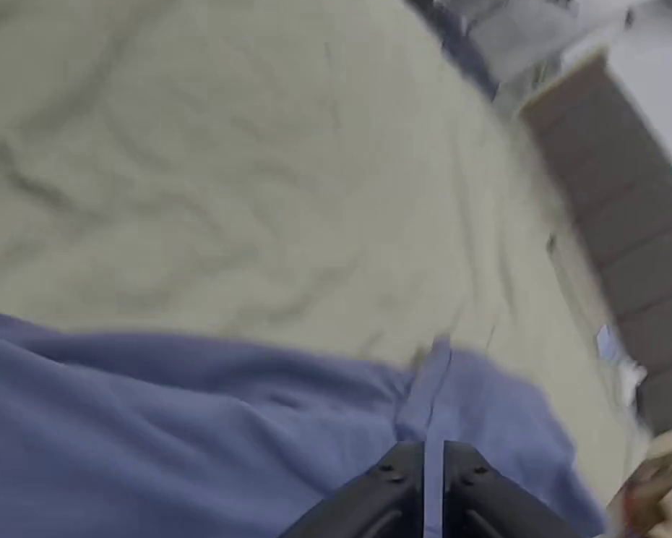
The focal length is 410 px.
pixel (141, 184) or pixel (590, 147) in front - Pixel (141, 184).
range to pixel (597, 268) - 94.9 cm.
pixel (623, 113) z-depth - 95.3 cm.
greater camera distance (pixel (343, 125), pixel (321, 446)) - Pixel (343, 125).
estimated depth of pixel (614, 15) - 203.7 cm.
